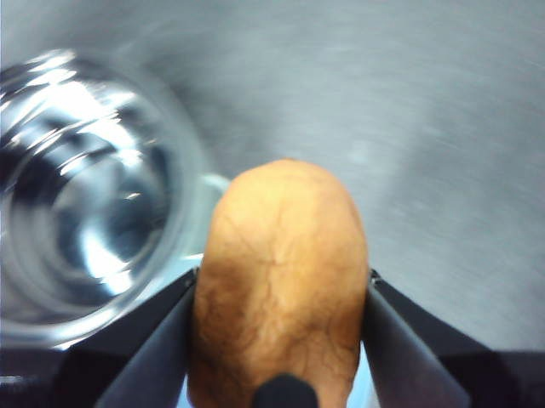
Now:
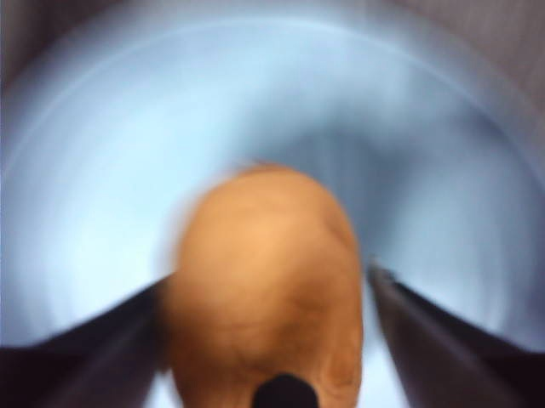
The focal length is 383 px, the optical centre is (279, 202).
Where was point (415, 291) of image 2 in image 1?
on the gripper
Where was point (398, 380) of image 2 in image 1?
on the gripper
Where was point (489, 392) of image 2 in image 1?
on the gripper
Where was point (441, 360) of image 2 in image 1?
on the gripper
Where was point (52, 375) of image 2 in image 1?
on the gripper
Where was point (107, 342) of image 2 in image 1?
on the gripper
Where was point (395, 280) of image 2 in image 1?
on the gripper
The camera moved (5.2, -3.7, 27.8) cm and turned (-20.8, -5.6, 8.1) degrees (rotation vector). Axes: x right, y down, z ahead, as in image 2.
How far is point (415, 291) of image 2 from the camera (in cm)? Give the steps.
Match in image 1: it moves with the camera, so can't triangulate
Depth by eye ≈ 11.2 cm
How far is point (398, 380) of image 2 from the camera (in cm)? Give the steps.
Match in image 1: it moves with the camera, so can't triangulate
Depth by eye ≈ 10.9 cm
